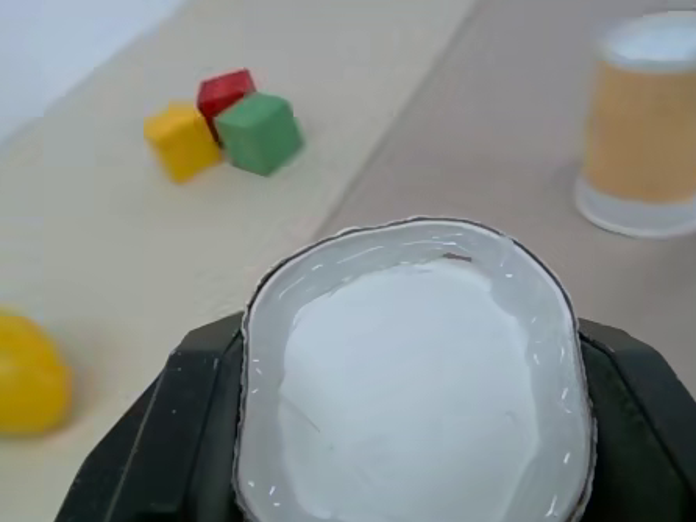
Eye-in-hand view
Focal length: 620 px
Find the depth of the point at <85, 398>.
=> 0.319 meters
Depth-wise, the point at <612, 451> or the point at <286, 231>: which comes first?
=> the point at <612, 451>
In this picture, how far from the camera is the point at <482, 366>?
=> 0.080 meters
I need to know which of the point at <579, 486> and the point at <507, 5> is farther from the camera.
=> the point at <507, 5>
